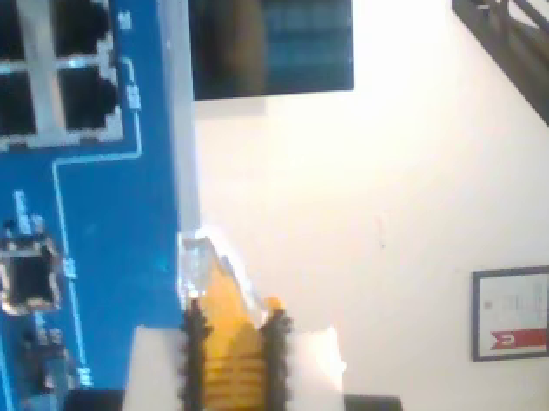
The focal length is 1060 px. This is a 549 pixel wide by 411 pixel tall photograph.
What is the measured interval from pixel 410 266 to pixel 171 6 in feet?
11.515

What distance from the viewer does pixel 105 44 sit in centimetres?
18.4

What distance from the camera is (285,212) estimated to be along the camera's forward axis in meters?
3.408

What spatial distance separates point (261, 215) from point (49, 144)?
3.213 meters

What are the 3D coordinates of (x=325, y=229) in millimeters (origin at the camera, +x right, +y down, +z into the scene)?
(168, 79, 3482)

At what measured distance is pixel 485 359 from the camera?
3.944 m

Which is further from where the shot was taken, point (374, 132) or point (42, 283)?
point (374, 132)

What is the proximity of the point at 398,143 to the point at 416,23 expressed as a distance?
399mm

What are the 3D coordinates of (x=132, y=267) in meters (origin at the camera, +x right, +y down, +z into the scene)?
(-0.027, 0.012, 0.205)

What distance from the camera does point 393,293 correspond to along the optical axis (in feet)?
12.270

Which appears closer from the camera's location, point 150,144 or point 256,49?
point 150,144

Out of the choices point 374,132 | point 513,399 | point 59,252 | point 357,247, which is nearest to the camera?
point 59,252

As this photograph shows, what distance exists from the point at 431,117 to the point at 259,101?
524 millimetres

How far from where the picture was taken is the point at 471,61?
10.217 feet

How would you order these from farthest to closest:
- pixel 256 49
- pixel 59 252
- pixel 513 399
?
pixel 513 399
pixel 256 49
pixel 59 252

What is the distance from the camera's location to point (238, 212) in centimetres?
338.8

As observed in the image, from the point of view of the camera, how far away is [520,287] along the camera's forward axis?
3.873 meters

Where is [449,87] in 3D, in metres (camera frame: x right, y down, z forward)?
(0.520, -0.352, 3.151)

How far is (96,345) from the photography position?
0.212m

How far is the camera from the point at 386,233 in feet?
11.598

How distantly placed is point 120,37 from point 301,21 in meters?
2.772
